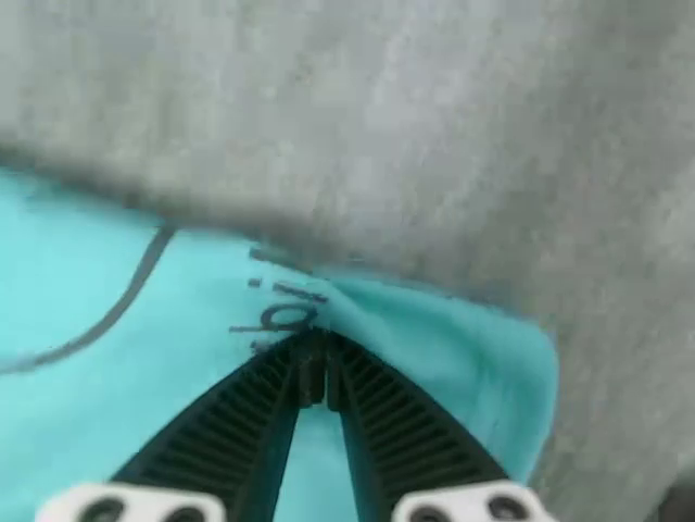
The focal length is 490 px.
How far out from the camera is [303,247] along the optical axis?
113 mm

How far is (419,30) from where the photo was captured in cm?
10.5

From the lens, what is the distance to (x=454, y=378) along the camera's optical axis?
121 mm

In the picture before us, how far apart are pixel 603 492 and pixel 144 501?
121 mm

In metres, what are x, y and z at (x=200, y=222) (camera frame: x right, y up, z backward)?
(-0.035, 0.009, -0.109)

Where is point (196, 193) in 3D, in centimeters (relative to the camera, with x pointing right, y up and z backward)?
(-3.6, 1.5, -10.8)

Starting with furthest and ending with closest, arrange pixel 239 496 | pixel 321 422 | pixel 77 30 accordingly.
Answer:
pixel 321 422 → pixel 77 30 → pixel 239 496

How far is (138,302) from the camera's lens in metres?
0.112

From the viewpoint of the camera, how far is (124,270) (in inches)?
4.32

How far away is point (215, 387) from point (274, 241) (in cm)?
3.4

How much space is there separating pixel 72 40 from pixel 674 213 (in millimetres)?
141

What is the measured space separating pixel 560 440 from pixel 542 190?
2.62 inches

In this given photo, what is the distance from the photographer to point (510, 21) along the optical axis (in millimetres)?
106

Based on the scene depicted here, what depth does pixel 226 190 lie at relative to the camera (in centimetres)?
10.8

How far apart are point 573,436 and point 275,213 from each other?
3.83 inches

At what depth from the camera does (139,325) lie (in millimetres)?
114

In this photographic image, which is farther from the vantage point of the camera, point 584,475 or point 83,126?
point 584,475

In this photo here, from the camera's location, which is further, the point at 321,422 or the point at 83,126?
the point at 321,422

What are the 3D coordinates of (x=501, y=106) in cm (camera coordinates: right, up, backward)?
(3.2, 3.5, -11.0)

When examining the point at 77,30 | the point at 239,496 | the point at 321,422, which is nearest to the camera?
the point at 239,496

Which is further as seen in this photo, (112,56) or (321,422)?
(321,422)

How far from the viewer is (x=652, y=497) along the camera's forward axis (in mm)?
138

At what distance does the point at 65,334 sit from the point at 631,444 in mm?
146
